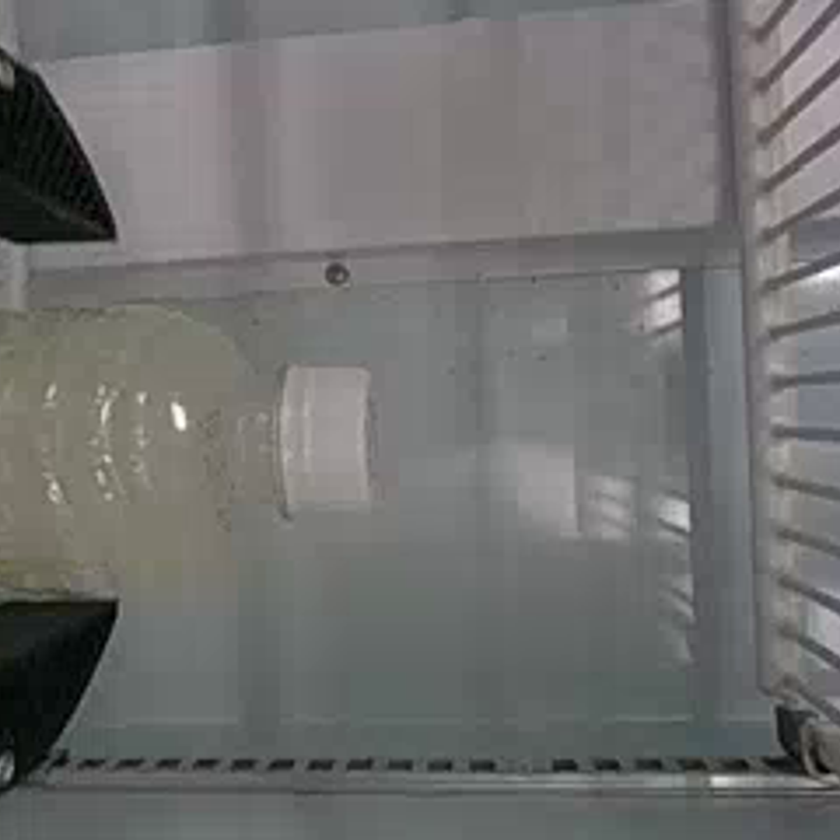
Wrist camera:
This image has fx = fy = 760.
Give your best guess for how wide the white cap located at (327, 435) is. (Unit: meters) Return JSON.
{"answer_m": 0.017}
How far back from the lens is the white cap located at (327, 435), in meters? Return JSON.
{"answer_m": 0.145}
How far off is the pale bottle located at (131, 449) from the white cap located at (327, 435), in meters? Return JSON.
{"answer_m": 0.037}
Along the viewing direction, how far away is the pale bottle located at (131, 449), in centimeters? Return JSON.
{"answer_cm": 14.2}
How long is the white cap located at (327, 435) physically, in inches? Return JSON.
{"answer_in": 1.1}
